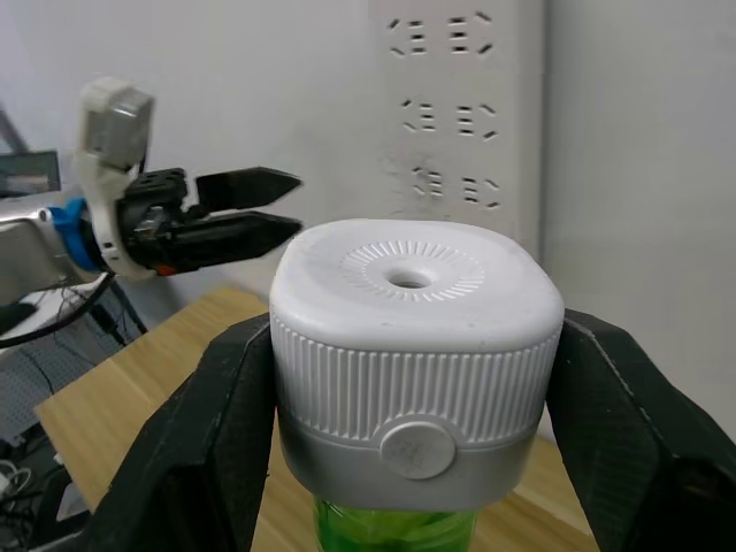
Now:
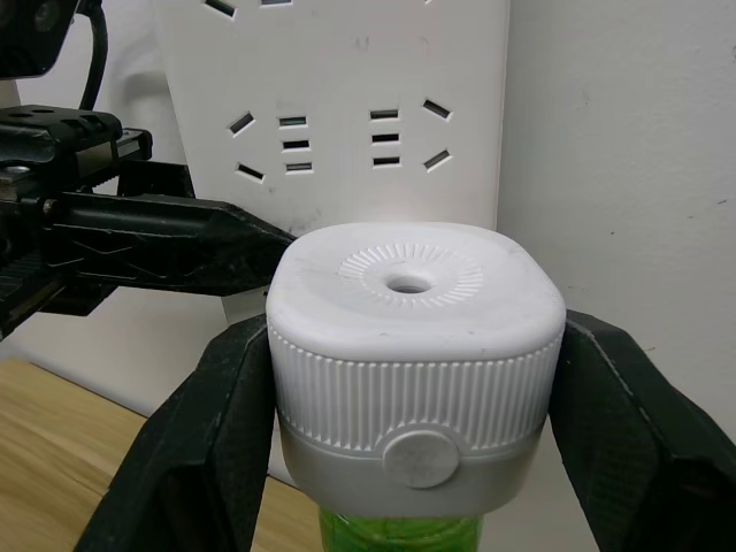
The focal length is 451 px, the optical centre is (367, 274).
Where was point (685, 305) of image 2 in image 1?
[715, 221]
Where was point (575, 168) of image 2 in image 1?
[624, 120]
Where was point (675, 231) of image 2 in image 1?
[701, 164]
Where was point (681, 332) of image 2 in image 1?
[714, 244]
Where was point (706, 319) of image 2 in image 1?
[732, 232]
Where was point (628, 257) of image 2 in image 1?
[668, 185]
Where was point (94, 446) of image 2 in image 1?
hidden
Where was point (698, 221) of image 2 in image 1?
[718, 155]
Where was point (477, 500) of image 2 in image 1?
on the gripper
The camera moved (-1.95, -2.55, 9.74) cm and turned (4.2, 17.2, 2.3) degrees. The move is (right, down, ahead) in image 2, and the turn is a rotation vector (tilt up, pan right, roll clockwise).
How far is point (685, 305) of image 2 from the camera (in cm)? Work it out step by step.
Match in image 1: (715, 221)
Lens distortion: small
With the camera's turn undone = (715, 221) rotated by (-4.2, -17.2, -2.3) degrees = (533, 251)
Disparity in x = 533 - 685 = -152 px
Pixels from centre = 533 - 367 = 166 px
Depth = (focal length * move right - pixels from centre * move ahead) / disparity = (451 * (-1.95) - 166 * 9.74) / (-152) = (-879.45 - 1616.84) / (-152) = -2496.29 / (-152) = 16.4 cm
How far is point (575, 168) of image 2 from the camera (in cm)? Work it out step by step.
Match in image 1: (624, 120)
Lens distortion: small
With the camera's turn undone = (624, 120) rotated by (-4.2, -17.2, -2.3) degrees = (459, 164)
Disparity in x = 459 - 575 = -116 px
Pixels from centre = 459 - 367 = 92 px
Depth = (focal length * move right - pixels from centre * move ahead) / disparity = (451 * (-1.95) - 92 * 9.74) / (-116) = (-879.45 - 896.08) / (-116) = -1775.53 / (-116) = 15.3 cm
